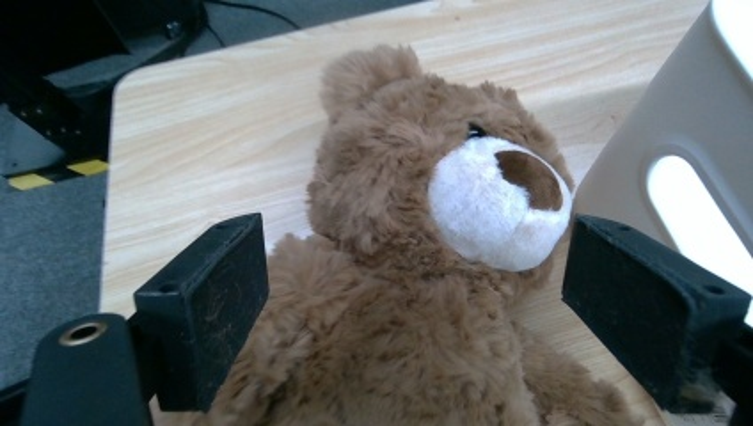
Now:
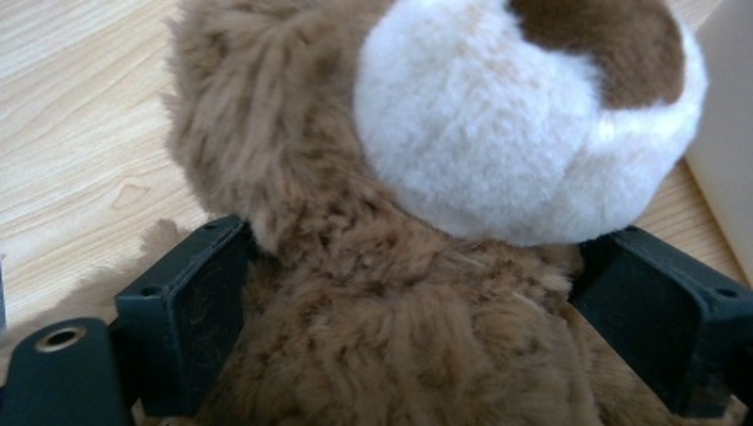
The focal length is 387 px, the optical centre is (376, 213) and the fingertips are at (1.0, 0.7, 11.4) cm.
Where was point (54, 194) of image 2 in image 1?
[153, 222]
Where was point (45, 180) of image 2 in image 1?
[147, 212]
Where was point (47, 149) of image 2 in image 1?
[152, 191]
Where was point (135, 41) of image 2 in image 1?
[229, 126]
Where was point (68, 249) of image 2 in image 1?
[158, 263]
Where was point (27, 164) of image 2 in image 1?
[135, 199]
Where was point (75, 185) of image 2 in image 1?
[170, 218]
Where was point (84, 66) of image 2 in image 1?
[189, 138]
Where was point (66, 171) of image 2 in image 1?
[165, 207]
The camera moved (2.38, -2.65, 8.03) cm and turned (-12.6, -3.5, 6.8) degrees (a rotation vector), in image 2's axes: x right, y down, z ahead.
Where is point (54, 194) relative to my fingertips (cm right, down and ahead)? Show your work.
In image 1: (153, 222)
Lens distortion: small
Without the rotation = (153, 222) rotated by (12.6, 3.5, -6.8) degrees = (179, 162)
Disparity in x = 179 − 54 = 125 px
Pixels from centre = 179 − 376 = -197 px
Depth = (focal length × move right − pixels from centre × move ahead) ÷ disparity = (387 × 2.38 − (-197) × 8.03) ÷ 125 = (921.06 − (-1581.91)) ÷ 125 = 2502.97 ÷ 125 = 20.0 cm
Right of the camera ≈ -16.9 cm
Down from the camera ≈ -1.0 cm
Offset = (right, down, depth) − fingertips = (-16.9, -1.0, 20.0) − (1.0, 0.7, 11.4) = (-17.9, -1.7, 8.6) cm
Would closing now pinch that exact spot? no
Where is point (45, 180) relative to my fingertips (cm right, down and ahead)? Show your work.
In image 1: (147, 212)
Lens distortion: small
Without the rotation = (147, 212) rotated by (12.6, 3.5, -6.8) degrees = (171, 153)
Disparity in x = 171 − 45 = 126 px
Pixels from centre = 171 − 376 = -205 px
Depth = (focal length × move right − pixels from centre × move ahead) ÷ disparity = (387 × 2.38 − (-205) × 8.03) ÷ 126 = (921.06 − (-1646.15)) ÷ 126 = 2567.21 ÷ 126 = 20.4 cm
Right of the camera ≈ -17.7 cm
Down from the camera ≈ -1.8 cm
Offset = (right, down, depth) − fingertips = (-17.7, -1.8, 20.4) − (1.0, 0.7, 11.4) = (-18.7, -2.5, 9.0) cm
Would closing now pinch that exact spot? no
